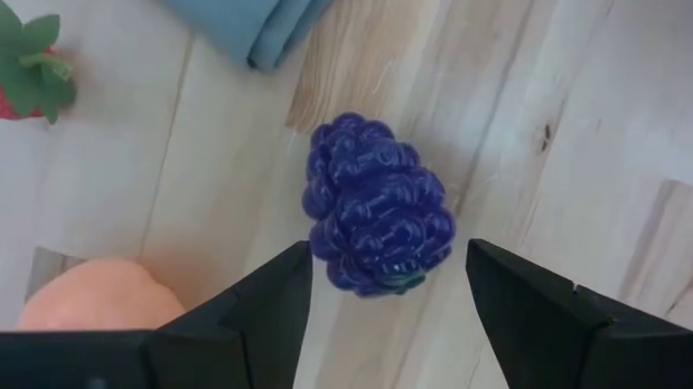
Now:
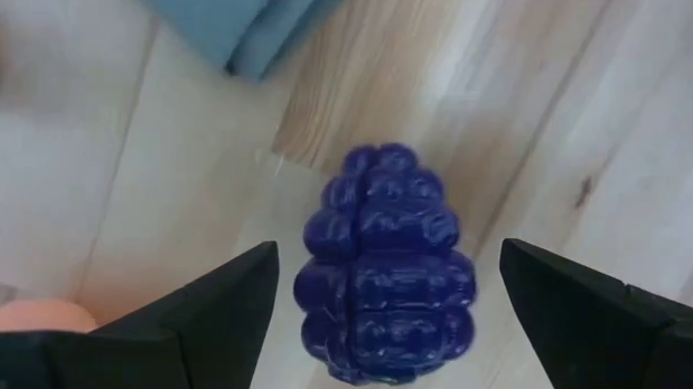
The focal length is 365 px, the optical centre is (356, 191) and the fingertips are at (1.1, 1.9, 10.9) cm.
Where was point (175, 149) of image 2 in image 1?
[210, 135]
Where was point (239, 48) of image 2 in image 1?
[255, 46]
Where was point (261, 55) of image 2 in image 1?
[273, 50]
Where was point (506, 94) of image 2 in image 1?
[469, 62]
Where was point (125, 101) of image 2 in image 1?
[169, 102]
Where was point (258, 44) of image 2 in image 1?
[269, 41]
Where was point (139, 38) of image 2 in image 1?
[180, 49]
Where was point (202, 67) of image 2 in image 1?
[229, 67]
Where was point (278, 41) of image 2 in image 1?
[285, 37]
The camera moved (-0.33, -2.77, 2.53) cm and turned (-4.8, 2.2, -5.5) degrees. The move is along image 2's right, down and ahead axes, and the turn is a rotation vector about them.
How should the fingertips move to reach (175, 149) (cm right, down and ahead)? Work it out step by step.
Same point in image 1: (210, 135)
Lens distortion: small
Without the rotation = (210, 135) rotated by (4.8, -2.2, 5.5) degrees = (198, 87)
Shift in y = 87 - 149 = -62 px
Pixels from centre = 87 - 191 = -104 px
Depth = (focal length · move down - pixels from centre · move ahead) / shift = (365 · (-2.77) - (-104) · 2.53) / (-62) = (-1011.05 - (-263.12)) / (-62) = -747.93 / (-62) = 12.1 cm
Right of the camera = (x - centre x) · depth / focal length = (175 - 356) · 12.1 / 365 = -6.0 cm
Down from the camera = (y - centre y) · depth / focal length = (149 - 191) · 12.1 / 365 = -1.4 cm
Offset = (right, down, depth) - fingertips = (-6.0, -1.4, 12.1) - (1.1, 1.9, 10.9) = (-7.1, -3.3, 1.2) cm
Between the fingers? no
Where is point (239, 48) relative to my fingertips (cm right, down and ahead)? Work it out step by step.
Same point in image 1: (255, 46)
Lens distortion: small
Without the rotation = (255, 46) rotated by (4.8, -2.2, 5.5) degrees = (252, -3)
Shift in y = -3 - 48 = -51 px
Pixels from centre = -3 - 191 = -194 px
Depth = (focal length · move down - pixels from centre · move ahead) / shift = (365 · (-2.77) - (-194) · 2.53) / (-51) = (-1011.05 - (-490.82)) / (-51) = -520.23 / (-51) = 10.2 cm
Right of the camera = (x - centre x) · depth / focal length = (239 - 356) · 10.2 / 365 = -3.3 cm
Down from the camera = (y - centre y) · depth / focal length = (48 - 191) · 10.2 / 365 = -4.0 cm
Offset = (right, down, depth) - fingertips = (-3.3, -4.0, 10.2) - (1.1, 1.9, 10.9) = (-4.4, -5.9, -0.7) cm
Between the fingers? no
